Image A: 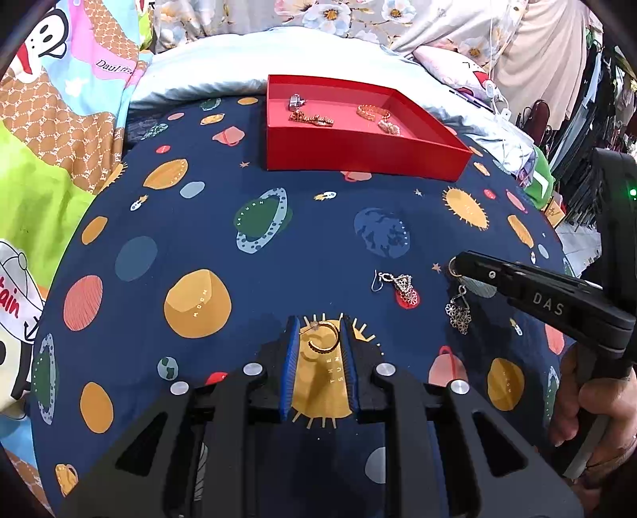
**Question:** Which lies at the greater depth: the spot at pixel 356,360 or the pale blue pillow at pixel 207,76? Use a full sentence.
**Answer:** Between the pale blue pillow at pixel 207,76 and the spot at pixel 356,360, the one that lies farther from the camera is the pale blue pillow at pixel 207,76.

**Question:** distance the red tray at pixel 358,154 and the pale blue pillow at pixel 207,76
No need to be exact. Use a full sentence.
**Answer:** A straight line from the red tray at pixel 358,154 to the pale blue pillow at pixel 207,76 would be 14 in long.

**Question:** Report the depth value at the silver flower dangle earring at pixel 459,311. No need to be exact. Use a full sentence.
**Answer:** The silver flower dangle earring at pixel 459,311 appears at a camera distance of 7 in.

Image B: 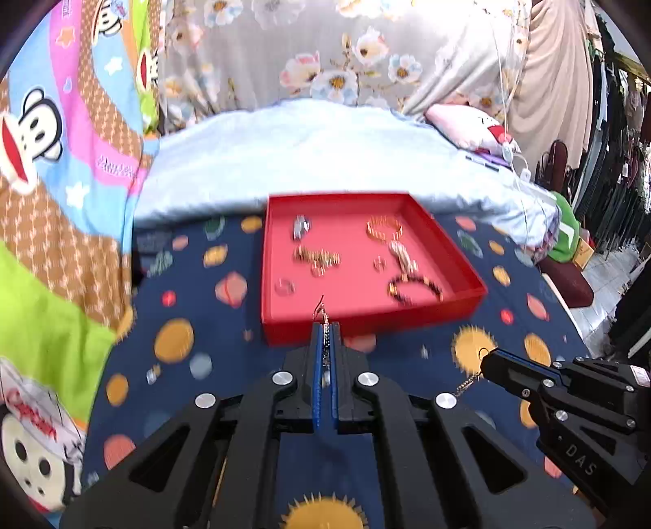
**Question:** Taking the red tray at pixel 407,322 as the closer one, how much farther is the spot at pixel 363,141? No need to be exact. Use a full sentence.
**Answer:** Seen from the camera, the spot at pixel 363,141 lies further off than the red tray at pixel 407,322 by about 18 in.

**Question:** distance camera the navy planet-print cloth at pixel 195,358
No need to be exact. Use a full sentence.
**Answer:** The distance between the camera and the navy planet-print cloth at pixel 195,358 comes out to 9 in.

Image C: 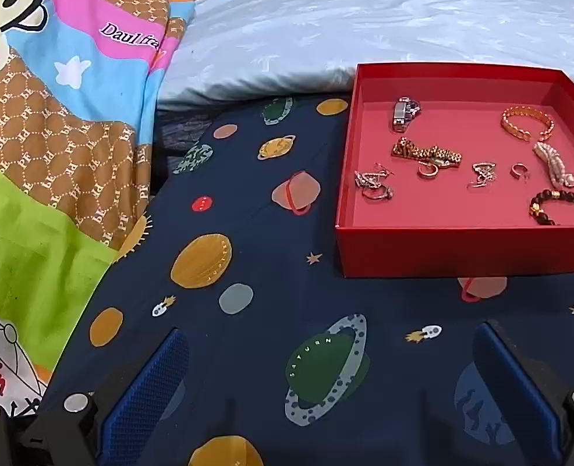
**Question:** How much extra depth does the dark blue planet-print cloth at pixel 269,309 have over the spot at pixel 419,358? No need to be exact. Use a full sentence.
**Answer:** Subtracting the depth of the spot at pixel 419,358 from that of the dark blue planet-print cloth at pixel 269,309 gives 2 in.

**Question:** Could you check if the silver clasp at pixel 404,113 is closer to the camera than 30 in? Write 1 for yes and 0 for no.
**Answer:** 1

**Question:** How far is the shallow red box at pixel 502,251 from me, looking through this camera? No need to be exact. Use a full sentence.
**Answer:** In this image, the depth of the shallow red box at pixel 502,251 is roughly 7 in.

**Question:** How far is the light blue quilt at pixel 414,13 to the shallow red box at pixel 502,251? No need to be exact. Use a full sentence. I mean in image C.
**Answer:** As the crow flies, the light blue quilt at pixel 414,13 to the shallow red box at pixel 502,251 is 19 in.

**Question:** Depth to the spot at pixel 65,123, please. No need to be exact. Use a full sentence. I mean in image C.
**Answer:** The spot at pixel 65,123 is at a depth of 15 in.

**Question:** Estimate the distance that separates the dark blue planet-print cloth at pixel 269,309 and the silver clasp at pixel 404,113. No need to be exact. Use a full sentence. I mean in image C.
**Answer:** The estimated distance from the silver clasp at pixel 404,113 to the dark blue planet-print cloth at pixel 269,309 is 9 in.

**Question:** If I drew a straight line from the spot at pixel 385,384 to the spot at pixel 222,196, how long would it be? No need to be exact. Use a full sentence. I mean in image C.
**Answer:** The spot at pixel 222,196 lies at a distance from the spot at pixel 385,384 of about 8 in.

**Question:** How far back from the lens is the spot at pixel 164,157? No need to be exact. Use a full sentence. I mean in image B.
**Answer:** Seen from the camera, the spot at pixel 164,157 lies at a depth of 22 in.

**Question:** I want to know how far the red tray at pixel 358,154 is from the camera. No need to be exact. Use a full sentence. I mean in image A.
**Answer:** Measured from the camera, the red tray at pixel 358,154 is 9 in away.

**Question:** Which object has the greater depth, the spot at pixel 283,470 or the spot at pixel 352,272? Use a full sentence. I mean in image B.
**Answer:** Of the pair the spot at pixel 283,470 and the spot at pixel 352,272, the one farther out is the spot at pixel 352,272.

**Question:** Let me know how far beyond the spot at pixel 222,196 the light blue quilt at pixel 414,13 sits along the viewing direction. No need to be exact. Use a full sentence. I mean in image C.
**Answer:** The distance from the camera to the light blue quilt at pixel 414,13 exceeds that to the spot at pixel 222,196 by 6 in.

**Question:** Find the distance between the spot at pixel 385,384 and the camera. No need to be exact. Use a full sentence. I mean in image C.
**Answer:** Seen from the camera, the spot at pixel 385,384 lies at a depth of 7 in.

